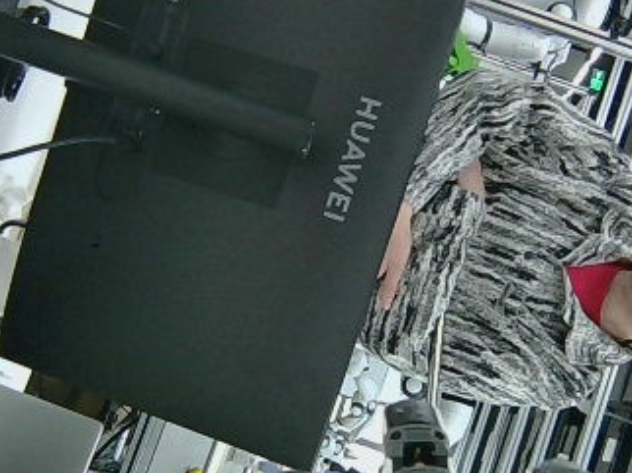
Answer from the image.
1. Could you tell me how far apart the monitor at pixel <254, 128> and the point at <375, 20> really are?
Approximately 151 millimetres
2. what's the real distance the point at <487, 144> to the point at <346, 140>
Approximately 750 millimetres
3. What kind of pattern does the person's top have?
It has a streaky black, white and grey pattern.
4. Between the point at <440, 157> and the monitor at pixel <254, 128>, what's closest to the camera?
The monitor at pixel <254, 128>
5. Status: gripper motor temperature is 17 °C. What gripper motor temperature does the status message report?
The status message reports a gripper motor temperature of 17 °C.
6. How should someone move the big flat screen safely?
Hold it firmly by its frame or stand with both hands, and keep its cables from snagging.
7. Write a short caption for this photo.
Person standing behind a Huawei screen
